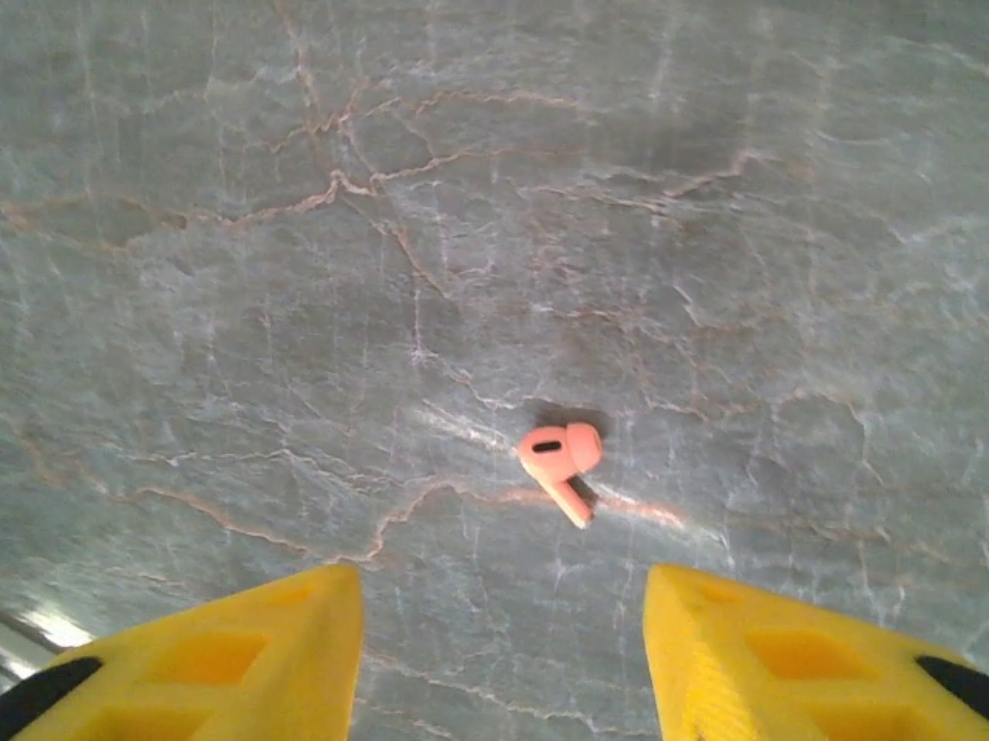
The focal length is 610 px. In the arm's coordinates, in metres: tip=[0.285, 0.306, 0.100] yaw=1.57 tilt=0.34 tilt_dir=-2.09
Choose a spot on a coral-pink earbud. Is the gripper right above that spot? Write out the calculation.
Coral-pink earbud: at (560, 465)
Spot straight below the gripper: (586, 416)
Offset right in the image ≈ -0.005 m
Offset up in the image ≈ -0.011 m
Image right, in the arm's axes = (cos(yaw), sin(yaw)) = (cos(1.57), sin(1.57)) = (0.001, 1.000)
Image up, in the arm's axes = (-sin(yaw), cos(yaw)) = (-1.000, 0.001)
Move = offset right × image right + offset up × image up = -0.005 × (0.001, 1.000) + (-0.011) × (-1.000, 0.001) = (0.011, -0.005) m
Target = tip + move = (0.285, 0.306) + (0.011, -0.005) = (0.296, 0.301) m
Length of the move = √(0.011² + (-0.005)²) = 0.012 m
Lined up (within 0.02 m)? 0.012 < 0.02, so yes
